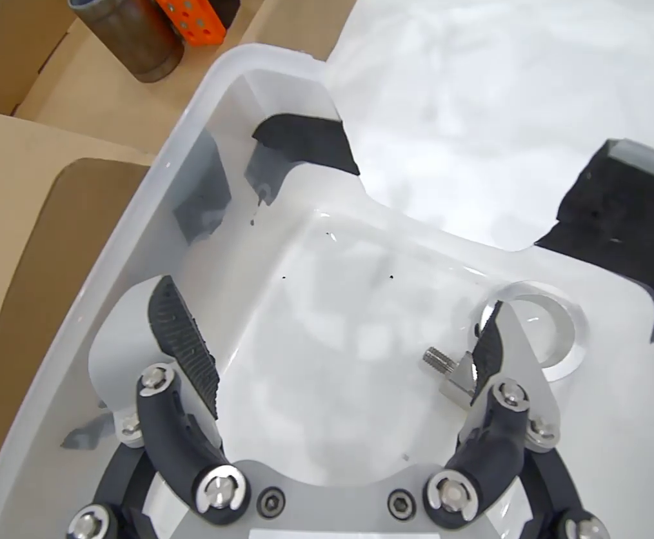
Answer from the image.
Note to self: check how much farther pixel <57, 71> is from the camera than the orange block at <186, 7>.
Depth difference is 2.8 inches.
The orange block at <186, 7> is how far from the small threaded bolt at <442, 362>?
Roughly 12.0 inches.
Pixel <82, 431> or pixel <69, 77>, farther from camera?
I think pixel <69, 77>.
For this image, is the camera closer to pixel <592, 29> or not, when compared with pixel <191, 265>? Write 1 for yes and 0 for no.
0
Estimate the camera's range to the small threaded bolt at <442, 362>.
Roughly 6.0 inches.
How far back is pixel <20, 82> relative to pixel <651, 351>, as seen by the camera?
Depth difference is 6.1 inches.
If you measured straight from pixel <57, 71> to pixel <191, 265> with a ruler, what would you get?
approx 13.2 inches
